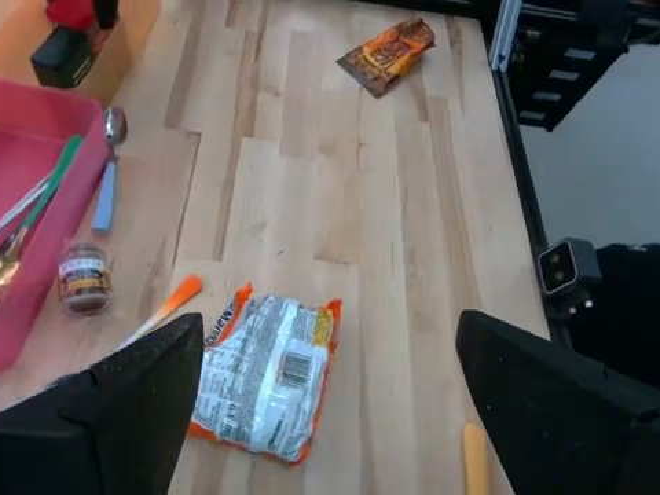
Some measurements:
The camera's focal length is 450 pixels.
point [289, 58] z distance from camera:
56.6 cm
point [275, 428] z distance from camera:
32.2 cm
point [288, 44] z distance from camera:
57.6 cm
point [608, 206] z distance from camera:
167.0 cm
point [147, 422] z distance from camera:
7.2 cm
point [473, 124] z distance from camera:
56.5 cm
